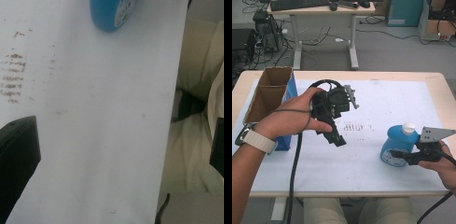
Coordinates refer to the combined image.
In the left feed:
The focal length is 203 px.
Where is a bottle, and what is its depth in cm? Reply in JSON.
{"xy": [112, 11], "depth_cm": 23.9}
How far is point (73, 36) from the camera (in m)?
0.299
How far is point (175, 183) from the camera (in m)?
0.388
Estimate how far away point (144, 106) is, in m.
0.296
